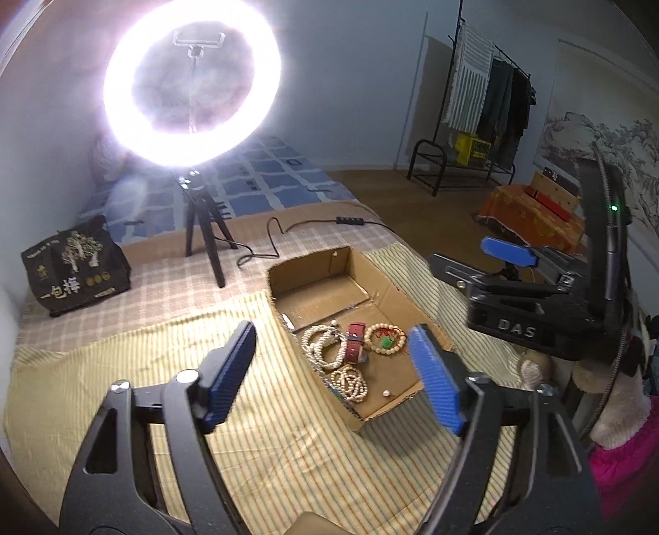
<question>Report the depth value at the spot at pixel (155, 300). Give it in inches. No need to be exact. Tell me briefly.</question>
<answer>The range from the camera to the spot at pixel (155, 300) is 14 inches.</answer>
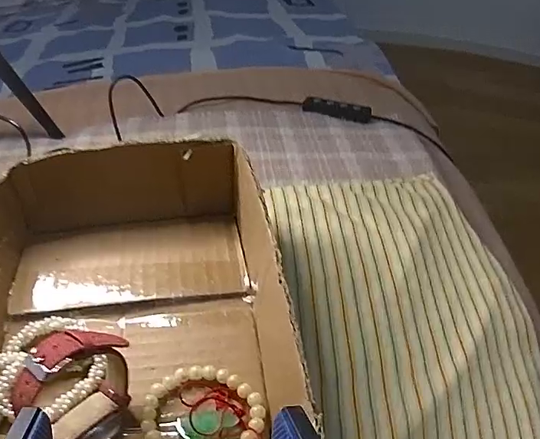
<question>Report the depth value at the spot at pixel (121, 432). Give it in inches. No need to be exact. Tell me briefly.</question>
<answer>The range from the camera to the spot at pixel (121, 432) is 8 inches.</answer>
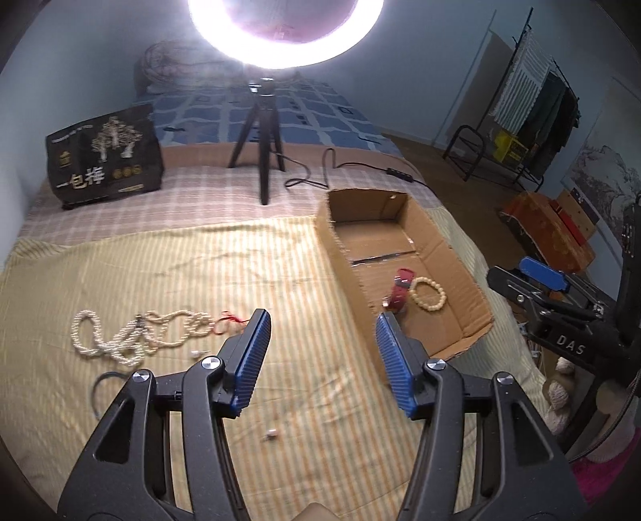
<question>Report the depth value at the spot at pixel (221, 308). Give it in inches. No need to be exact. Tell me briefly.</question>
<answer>The range from the camera to the spot at pixel (221, 308) is 10 inches.</answer>
